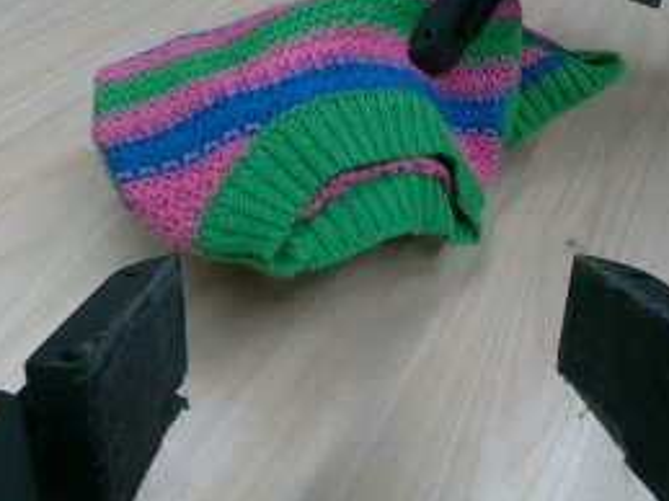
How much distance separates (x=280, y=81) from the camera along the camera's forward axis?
169 mm

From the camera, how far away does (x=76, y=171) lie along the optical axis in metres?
0.219

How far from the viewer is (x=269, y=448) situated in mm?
160

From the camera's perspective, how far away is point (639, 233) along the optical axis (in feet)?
0.784

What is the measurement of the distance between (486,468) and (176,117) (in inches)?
5.50

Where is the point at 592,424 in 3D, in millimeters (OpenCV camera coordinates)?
(82, 55, 178)

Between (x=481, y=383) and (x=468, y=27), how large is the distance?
11.8 centimetres

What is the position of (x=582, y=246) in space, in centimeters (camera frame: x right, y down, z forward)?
(10.1, -0.2, 22.9)

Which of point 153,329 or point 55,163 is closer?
point 153,329

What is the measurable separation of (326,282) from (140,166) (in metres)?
0.074

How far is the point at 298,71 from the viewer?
0.560ft

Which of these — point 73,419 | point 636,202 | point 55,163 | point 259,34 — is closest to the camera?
point 73,419

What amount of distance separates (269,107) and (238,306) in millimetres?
67

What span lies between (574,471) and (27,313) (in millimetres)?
176

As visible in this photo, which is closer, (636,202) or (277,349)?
(277,349)

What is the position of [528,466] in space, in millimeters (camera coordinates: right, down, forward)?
(58, 64, 167)

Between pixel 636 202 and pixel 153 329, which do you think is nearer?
pixel 153 329

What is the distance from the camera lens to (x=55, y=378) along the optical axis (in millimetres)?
65

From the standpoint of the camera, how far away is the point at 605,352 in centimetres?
9.0

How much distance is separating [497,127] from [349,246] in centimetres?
7.4

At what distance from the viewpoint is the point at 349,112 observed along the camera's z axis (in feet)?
0.545

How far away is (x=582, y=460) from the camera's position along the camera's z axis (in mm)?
170

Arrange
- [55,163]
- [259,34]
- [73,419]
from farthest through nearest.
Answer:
1. [55,163]
2. [259,34]
3. [73,419]
